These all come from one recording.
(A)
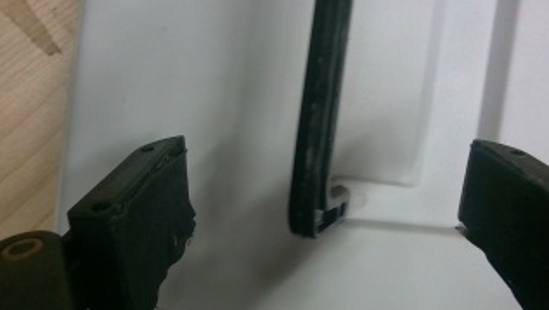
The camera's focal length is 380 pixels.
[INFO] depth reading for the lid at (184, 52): 119 millimetres
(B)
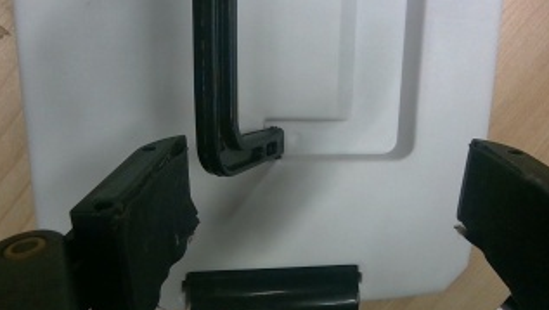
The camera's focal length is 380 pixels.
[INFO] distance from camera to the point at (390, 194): 151 millimetres
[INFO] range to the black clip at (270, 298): 149 millimetres
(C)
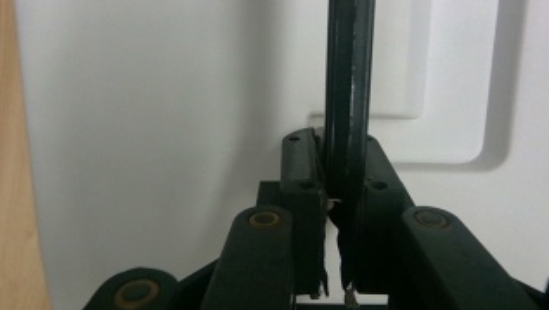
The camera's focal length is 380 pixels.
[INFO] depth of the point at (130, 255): 175 millimetres
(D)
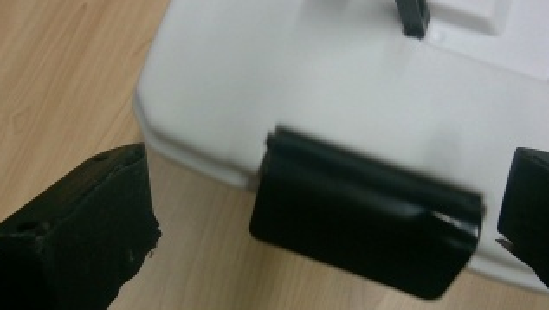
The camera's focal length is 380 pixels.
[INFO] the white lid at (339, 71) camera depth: 126 millimetres
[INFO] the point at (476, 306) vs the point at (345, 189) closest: the point at (345, 189)
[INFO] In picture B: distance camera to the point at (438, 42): 141 millimetres
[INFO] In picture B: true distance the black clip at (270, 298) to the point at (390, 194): 63 millimetres
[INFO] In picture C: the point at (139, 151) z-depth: 164 millimetres
